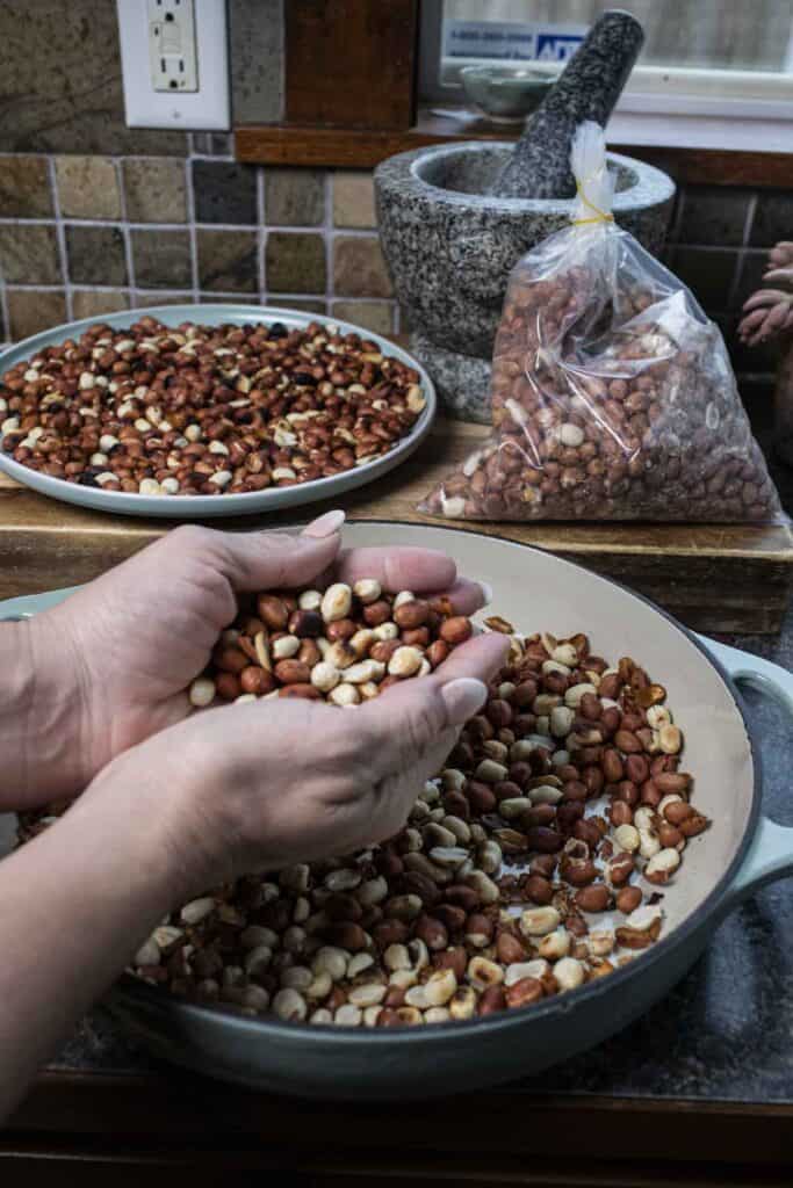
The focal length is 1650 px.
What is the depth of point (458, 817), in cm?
85.2
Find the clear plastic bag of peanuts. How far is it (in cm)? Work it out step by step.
Pixel: (608, 386)
Edge pixels: (581, 127), (634, 518)
Apparent span = √((634 - 581)² + (518 - 127)²) = 395 px
True span ≈ 24.5 cm
Distance from the camera = focal length × true span / apparent span = 1650 × 24.5 / 395 = 102.3 cm
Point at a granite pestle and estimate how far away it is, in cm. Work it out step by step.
Pixel: (570, 109)
Edge pixels: (514, 197), (632, 16)
Apparent span = √((632 - 514)² + (197 - 16)²) = 216 px
True span ≈ 14.4 cm
Distance from the camera = focal length × true span / apparent span = 1650 × 14.4 / 216 = 110.0 cm
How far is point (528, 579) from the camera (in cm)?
94.8
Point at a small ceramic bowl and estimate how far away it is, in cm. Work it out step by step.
Pixel: (505, 89)
Edge pixels: (462, 88), (546, 92)
Apparent span = √((546 - 462)² + (92 - 88)²) = 84 px
True span ≈ 6.4 cm
Distance from the camera = focal length × true span / apparent span = 1650 × 6.4 / 84 = 125.7 cm
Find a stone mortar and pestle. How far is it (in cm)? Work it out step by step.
Pixel: (503, 214)
Edge pixels: (410, 346), (642, 33)
Apparent span = √((642 - 410)² + (346 - 33)²) = 390 px
True span ≈ 26.2 cm
Distance from the camera = focal length × true span / apparent span = 1650 × 26.2 / 390 = 110.8 cm
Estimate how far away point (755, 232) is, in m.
1.26
